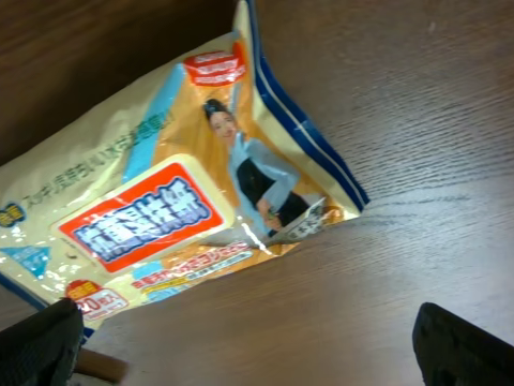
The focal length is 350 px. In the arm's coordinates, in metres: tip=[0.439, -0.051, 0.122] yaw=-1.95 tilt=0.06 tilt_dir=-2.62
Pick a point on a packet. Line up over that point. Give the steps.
Packet: at (191, 178)
Where the gripper would land: (239, 184)
Offset right in the image ~ -0.023 m
Offset up in the image ~ 0.006 m
Image right, in the arm's axes = (cos(yaw), sin(yaw)) = (cos(-1.95), sin(-1.95)) = (-0.370, -0.929)
Image up, in the arm's axes = (-sin(yaw), cos(yaw)) = (0.929, -0.370)
Move = offset right * image right + offset up * image up = -0.023 * (-0.370, -0.929) + 0.006 * (0.929, -0.370) = (0.014, 0.019) m
Target = tip + move = (0.439, -0.051) + (0.014, 0.019) = (0.453, -0.032) m
Length of the move = sqrt(0.014**2 + 0.019**2) = 0.024 m
Lined up to begin with (within 0.02 m)? 0.024 >= 0.02, so no
